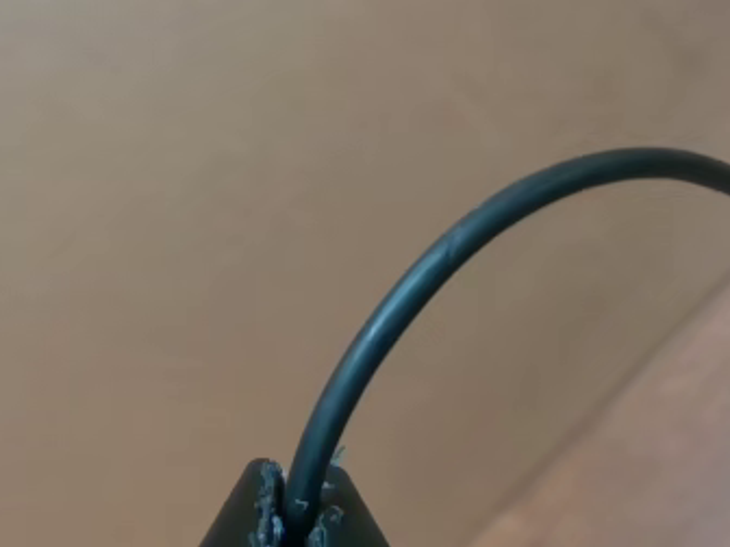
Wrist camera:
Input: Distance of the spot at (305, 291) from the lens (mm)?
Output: 533 mm
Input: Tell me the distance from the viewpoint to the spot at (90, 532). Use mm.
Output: 585 mm
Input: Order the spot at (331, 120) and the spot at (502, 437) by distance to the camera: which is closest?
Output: the spot at (331, 120)
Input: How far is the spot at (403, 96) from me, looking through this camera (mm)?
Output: 483 mm
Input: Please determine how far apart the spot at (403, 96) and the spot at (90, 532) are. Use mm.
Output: 439 mm
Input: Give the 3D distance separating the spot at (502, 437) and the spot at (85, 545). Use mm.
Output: 377 mm
